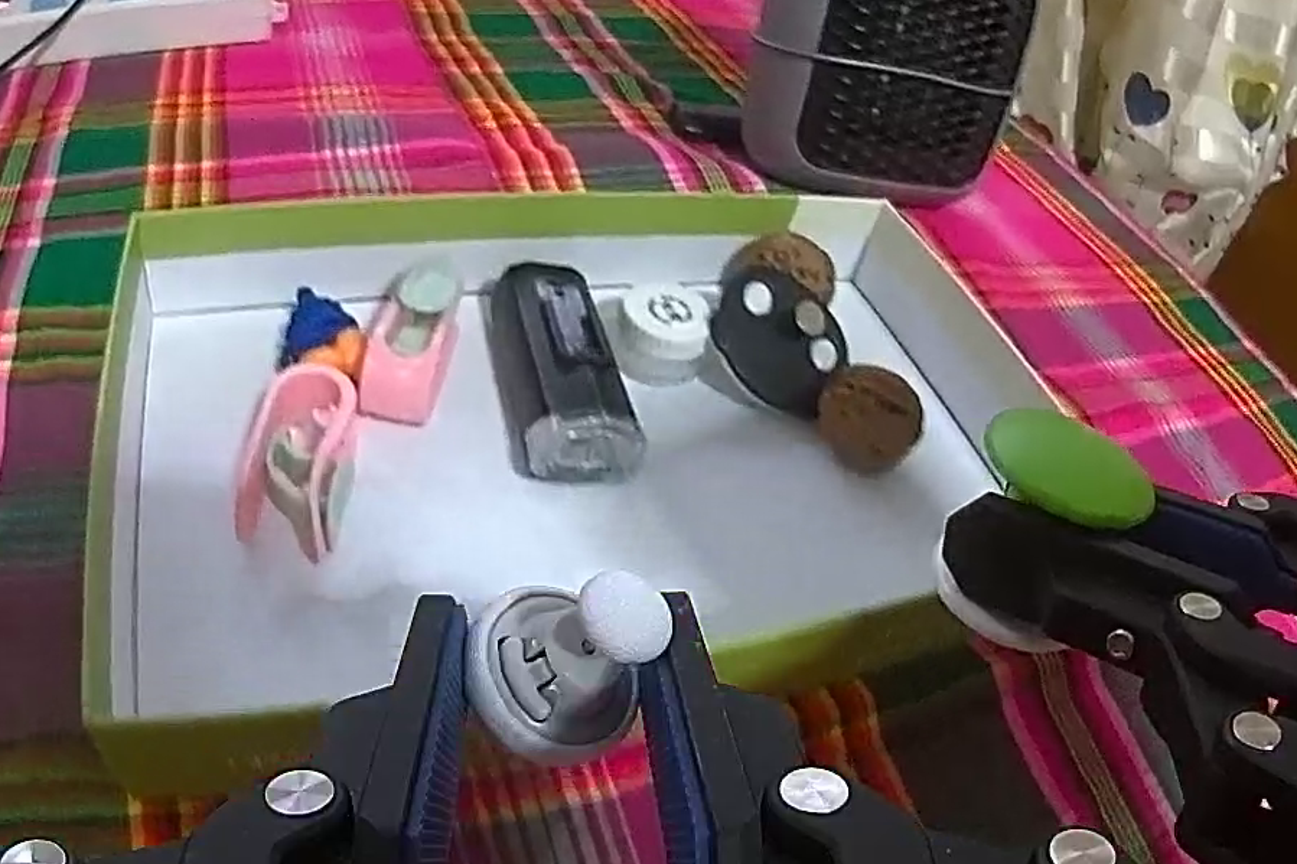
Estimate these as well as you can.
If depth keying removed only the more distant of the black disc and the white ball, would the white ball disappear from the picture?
No
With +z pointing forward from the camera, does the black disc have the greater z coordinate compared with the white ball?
Yes
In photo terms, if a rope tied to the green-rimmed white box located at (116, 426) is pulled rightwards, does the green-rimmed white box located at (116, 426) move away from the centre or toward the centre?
Toward the centre
